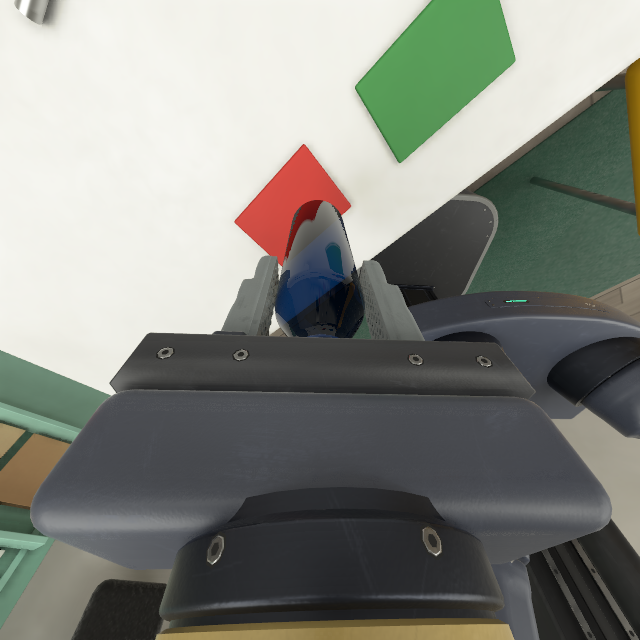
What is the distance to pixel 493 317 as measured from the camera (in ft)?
1.36

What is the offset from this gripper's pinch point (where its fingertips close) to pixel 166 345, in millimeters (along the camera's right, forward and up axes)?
(-44, -88, -38)

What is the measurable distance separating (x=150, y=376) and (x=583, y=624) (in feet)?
2.07

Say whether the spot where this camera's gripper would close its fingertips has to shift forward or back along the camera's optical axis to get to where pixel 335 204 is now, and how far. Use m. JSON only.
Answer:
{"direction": "forward", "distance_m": 0.163}

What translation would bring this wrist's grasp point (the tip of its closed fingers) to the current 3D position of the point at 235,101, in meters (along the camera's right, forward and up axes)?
(-0.088, 0.103, 0.197)

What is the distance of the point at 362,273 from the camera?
0.511ft

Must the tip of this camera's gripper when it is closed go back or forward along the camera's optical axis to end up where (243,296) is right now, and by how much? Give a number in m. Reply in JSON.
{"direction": "back", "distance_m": 0.044}

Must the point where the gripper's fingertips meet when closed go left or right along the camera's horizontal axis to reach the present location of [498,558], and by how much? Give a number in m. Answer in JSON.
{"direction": "right", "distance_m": 0.046}

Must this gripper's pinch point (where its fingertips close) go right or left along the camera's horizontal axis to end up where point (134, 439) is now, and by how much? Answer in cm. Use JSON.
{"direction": "left", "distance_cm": 3.7}

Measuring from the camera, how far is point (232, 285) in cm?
40.1

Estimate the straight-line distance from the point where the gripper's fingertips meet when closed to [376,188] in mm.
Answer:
219

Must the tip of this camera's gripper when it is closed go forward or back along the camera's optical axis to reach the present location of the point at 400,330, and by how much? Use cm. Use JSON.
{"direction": "back", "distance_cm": 5.8}

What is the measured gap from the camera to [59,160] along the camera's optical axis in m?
0.29

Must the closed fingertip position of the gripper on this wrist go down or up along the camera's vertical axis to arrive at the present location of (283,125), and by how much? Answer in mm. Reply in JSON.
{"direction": "up", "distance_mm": 182}

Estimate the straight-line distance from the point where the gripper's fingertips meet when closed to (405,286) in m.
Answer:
0.93

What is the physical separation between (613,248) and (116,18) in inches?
72.69

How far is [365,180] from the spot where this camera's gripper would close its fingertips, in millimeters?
214

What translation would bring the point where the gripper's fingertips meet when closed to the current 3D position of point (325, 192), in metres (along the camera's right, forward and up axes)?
(0.007, 0.154, 0.128)

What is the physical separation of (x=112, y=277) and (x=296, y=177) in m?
0.32

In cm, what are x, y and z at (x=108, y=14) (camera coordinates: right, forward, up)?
(-18.8, 22.6, 27.2)
